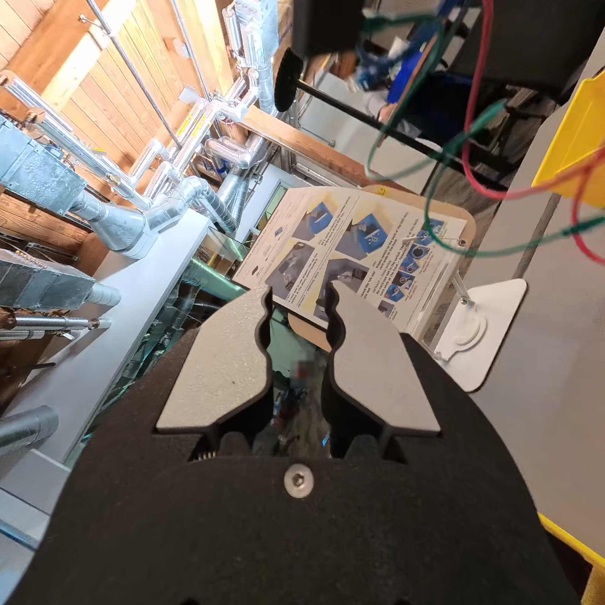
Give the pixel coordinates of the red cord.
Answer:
(466, 153)

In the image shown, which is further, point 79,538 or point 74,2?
point 74,2

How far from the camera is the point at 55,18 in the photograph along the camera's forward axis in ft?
5.49

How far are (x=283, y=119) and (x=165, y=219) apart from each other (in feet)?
7.50

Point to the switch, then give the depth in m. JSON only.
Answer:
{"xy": [324, 26], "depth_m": 0.187}

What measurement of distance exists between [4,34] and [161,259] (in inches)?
67.26

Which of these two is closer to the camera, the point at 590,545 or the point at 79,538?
the point at 79,538

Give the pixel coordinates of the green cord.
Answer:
[487, 112]

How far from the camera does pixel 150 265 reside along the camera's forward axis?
275.0cm

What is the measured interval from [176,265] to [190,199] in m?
0.71

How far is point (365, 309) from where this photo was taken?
0.349 feet

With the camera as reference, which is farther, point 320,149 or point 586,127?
point 320,149

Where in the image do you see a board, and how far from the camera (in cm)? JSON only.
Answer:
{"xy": [360, 255], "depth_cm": 48.1}

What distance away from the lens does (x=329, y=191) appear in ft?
1.83

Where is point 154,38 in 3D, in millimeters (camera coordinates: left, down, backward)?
(1383, -2465, -2374)

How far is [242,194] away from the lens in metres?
3.70

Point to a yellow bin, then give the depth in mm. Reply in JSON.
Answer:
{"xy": [576, 141], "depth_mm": 395}

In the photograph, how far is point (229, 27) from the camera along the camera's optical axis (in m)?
2.32

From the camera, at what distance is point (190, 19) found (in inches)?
83.00

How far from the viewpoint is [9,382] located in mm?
2584

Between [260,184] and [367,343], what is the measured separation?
15.300ft

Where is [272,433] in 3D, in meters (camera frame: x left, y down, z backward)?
(0.520, 2.238, -4.339)
